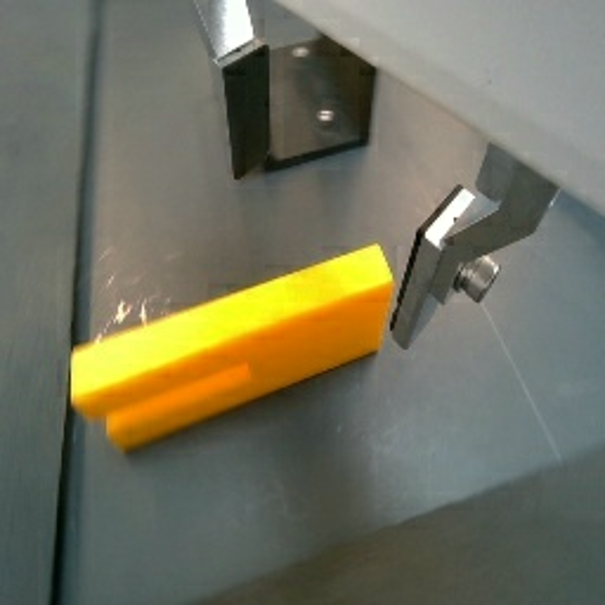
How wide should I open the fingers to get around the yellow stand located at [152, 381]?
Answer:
0.050 m
